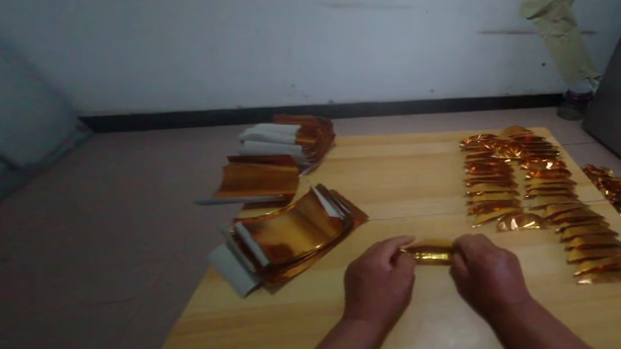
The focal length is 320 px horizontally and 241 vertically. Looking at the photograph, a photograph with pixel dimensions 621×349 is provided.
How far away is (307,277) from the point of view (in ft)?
1.611

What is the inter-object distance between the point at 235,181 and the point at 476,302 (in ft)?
1.585

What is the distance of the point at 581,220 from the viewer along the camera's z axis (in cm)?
39.3

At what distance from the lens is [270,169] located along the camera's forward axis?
25.63 inches

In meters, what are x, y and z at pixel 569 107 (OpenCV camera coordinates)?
(1.361, -0.478, 1.385)

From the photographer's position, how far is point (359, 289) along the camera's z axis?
0.385 m

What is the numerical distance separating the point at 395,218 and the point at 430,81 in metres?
1.294

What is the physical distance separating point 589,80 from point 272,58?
1702 millimetres

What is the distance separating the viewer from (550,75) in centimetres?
135.5

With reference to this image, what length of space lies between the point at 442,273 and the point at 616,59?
1.379 m

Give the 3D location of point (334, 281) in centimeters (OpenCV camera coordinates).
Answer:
(3.4, 18.2, 47.1)

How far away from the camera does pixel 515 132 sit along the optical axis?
0.609 m

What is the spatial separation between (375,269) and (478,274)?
116mm

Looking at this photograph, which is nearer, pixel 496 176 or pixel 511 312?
pixel 511 312

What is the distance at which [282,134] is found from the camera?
0.629 meters

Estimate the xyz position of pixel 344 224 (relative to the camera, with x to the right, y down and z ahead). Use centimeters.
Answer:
(4.8, 9.8, 51.2)

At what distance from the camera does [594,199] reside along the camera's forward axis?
418 mm

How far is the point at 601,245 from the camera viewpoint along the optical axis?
355 mm

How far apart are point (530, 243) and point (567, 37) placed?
156.5 cm
